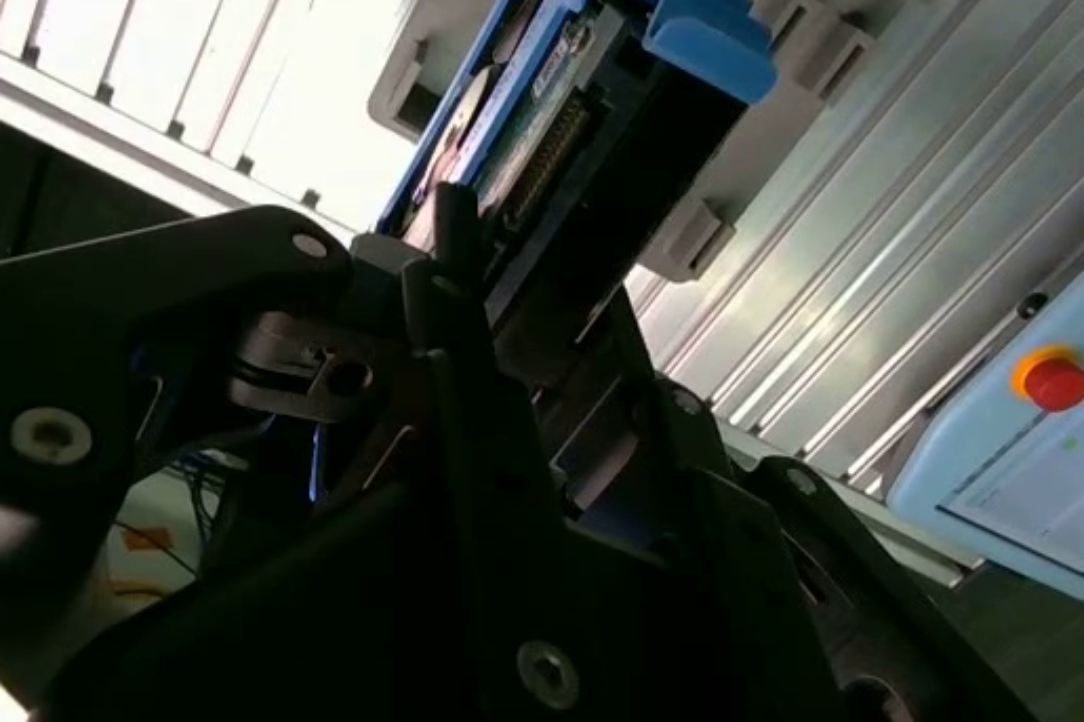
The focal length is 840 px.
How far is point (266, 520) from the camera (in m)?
1.269
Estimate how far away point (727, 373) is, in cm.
51.6
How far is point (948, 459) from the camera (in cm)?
49.8
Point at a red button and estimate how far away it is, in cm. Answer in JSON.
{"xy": [1057, 382], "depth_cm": 44.8}
